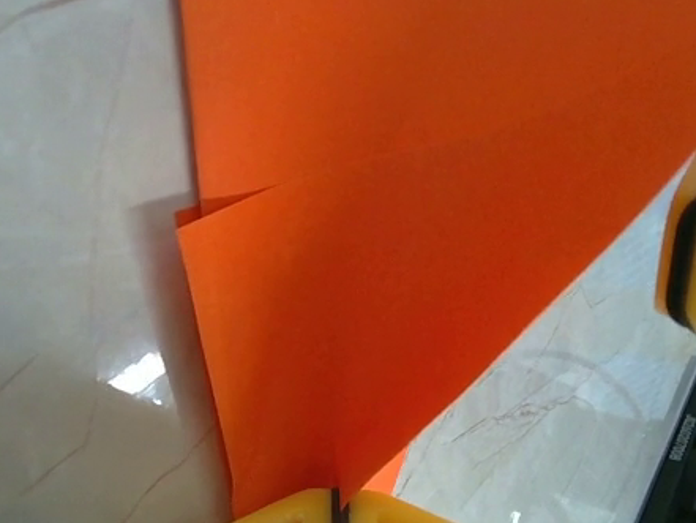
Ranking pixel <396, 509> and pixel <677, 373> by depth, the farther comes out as pixel <677, 373>.
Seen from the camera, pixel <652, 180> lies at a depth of 0.086 metres.
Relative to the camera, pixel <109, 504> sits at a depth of 0.070 metres.
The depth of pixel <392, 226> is 0.085 metres.
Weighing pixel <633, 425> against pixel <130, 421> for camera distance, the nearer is pixel <130, 421>.
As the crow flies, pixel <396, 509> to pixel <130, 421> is 0.036 metres.
